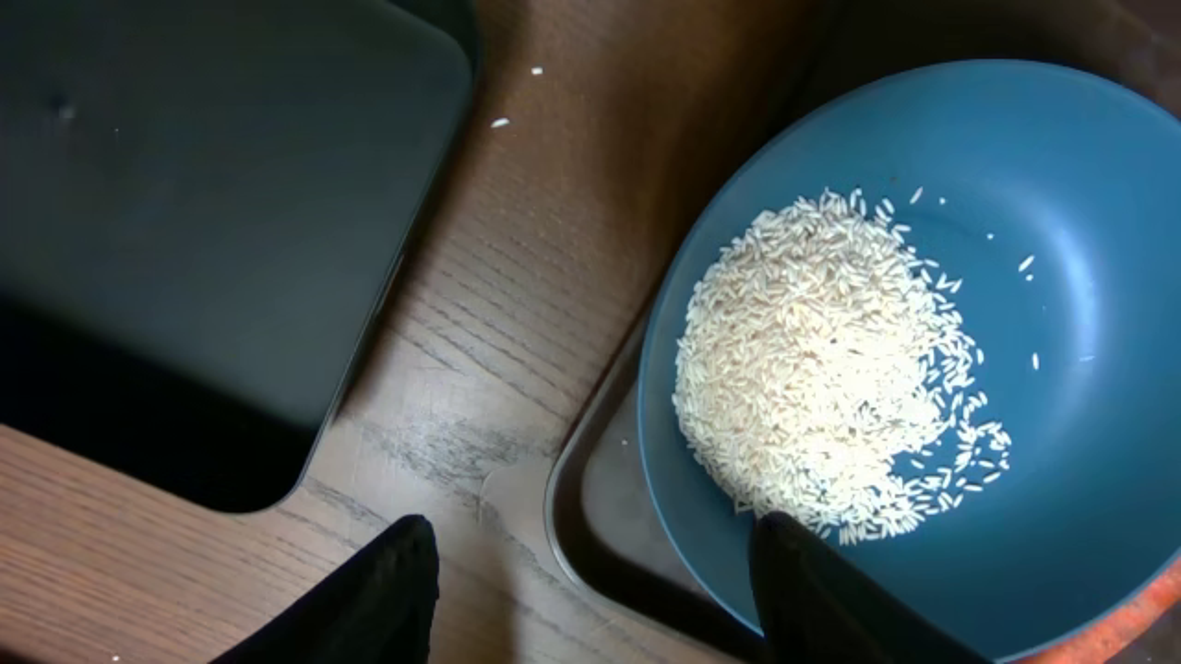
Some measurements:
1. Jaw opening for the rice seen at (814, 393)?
The rice seen at (814, 393): about 11.0 cm.
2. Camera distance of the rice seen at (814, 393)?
The depth is 22.8 cm.
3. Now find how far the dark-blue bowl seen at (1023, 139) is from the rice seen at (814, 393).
Around 10.9 cm.
